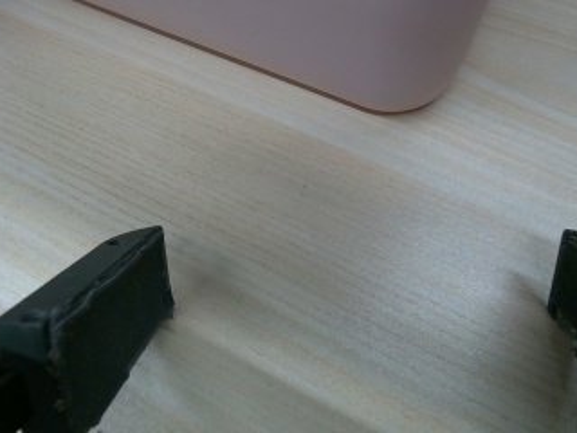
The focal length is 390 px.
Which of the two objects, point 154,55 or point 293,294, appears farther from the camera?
point 154,55

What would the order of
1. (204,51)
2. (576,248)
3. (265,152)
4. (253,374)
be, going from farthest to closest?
(204,51) → (265,152) → (253,374) → (576,248)

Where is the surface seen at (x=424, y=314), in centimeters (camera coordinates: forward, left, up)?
(9.4, -3.3, -2.4)

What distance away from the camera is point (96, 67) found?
0.462 ft

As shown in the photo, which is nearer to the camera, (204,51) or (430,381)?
(430,381)

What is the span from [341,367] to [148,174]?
7.7 centimetres

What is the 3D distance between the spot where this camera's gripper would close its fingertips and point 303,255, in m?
0.017

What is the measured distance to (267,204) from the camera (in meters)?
0.111

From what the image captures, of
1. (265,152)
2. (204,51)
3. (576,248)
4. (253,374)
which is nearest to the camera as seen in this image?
(576,248)

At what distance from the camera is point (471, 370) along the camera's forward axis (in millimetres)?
87

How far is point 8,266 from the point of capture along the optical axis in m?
0.110

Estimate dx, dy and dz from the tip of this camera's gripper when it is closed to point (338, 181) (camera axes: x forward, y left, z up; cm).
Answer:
(0.2, 0.5, 1.7)

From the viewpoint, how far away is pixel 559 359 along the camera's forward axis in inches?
3.38

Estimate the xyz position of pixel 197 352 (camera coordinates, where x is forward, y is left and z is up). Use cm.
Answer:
(9.5, 2.1, -3.2)

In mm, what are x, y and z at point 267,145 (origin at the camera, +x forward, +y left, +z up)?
(120, 6, 22)

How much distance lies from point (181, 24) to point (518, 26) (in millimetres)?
121

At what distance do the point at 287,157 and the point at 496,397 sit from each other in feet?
0.270

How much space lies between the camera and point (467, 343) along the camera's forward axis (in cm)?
9.0

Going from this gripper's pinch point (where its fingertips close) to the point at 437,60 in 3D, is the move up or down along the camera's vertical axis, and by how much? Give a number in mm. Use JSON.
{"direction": "up", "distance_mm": 48}

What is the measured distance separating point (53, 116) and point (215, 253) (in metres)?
0.075

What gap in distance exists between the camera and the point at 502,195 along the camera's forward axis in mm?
106

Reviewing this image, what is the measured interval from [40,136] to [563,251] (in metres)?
0.147

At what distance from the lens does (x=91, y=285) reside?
0.064 meters

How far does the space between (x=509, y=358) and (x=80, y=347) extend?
8.8 cm

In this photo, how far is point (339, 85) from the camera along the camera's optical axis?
0.118 metres

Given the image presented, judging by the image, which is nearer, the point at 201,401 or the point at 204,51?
the point at 201,401

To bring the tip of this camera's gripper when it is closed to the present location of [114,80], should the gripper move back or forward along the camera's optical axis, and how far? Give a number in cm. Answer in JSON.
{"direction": "forward", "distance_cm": 2.7}
